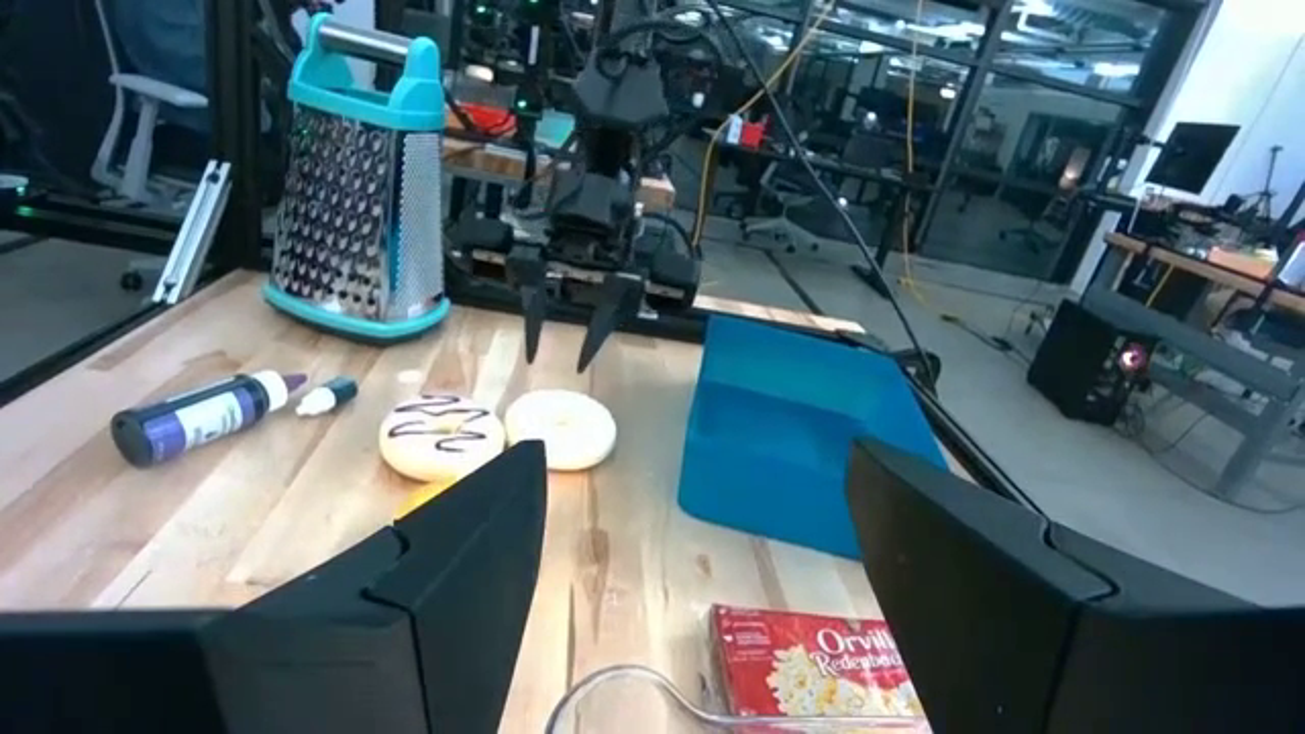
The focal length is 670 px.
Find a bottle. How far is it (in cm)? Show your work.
Position in the image: (160, 429)
Endpoints: (202, 388), (218, 437)
Size in pixels = sqrt((218 - 202)**2 + (437 - 388)**2) = 52 px
Real size ~ 3.1 cm
Distance = focal length * real size / size in pixels = 670 * 3.1 / 52 = 39.9 cm
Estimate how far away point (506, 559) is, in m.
0.083
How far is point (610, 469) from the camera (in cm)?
49.2
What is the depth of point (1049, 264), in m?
5.027
